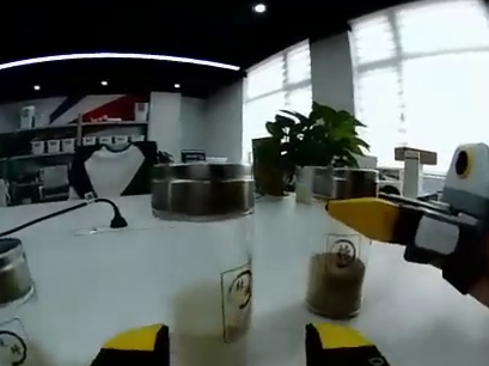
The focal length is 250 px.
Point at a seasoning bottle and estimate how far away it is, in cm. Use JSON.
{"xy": [203, 196], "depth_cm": 10.7}
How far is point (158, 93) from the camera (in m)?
4.57
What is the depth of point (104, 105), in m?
4.20
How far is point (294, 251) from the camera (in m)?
0.37
